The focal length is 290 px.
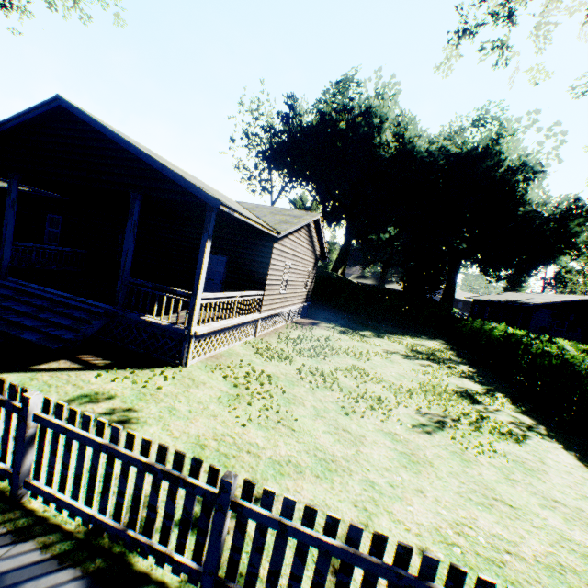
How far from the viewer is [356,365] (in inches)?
467

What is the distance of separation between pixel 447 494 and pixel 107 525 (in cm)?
512

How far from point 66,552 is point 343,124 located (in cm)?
4295

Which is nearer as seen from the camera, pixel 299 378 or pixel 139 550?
pixel 139 550

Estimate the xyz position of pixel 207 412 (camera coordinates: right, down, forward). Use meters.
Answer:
(-1.81, 2.46, 6.12)

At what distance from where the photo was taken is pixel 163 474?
287cm

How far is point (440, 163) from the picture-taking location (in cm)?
3672

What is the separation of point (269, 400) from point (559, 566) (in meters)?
5.45

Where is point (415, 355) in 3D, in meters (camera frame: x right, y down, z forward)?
(6.52, 3.27, 15.76)

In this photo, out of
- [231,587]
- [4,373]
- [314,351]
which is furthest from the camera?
[314,351]

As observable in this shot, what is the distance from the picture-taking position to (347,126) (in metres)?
36.6

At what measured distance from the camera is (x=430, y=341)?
2238cm

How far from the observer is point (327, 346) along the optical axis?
45.1 feet

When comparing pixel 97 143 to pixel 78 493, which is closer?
pixel 78 493

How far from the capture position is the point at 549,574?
153 inches

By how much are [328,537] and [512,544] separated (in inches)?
147

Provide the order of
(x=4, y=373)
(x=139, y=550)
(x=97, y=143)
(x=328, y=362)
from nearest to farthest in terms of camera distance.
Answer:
(x=139, y=550)
(x=4, y=373)
(x=97, y=143)
(x=328, y=362)

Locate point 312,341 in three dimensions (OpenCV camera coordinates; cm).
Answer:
(93, 233, 1446)

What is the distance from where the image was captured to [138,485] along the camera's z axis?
9.86 ft

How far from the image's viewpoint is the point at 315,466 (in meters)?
5.11

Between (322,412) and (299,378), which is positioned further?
(299,378)

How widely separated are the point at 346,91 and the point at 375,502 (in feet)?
162

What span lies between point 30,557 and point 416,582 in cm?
349
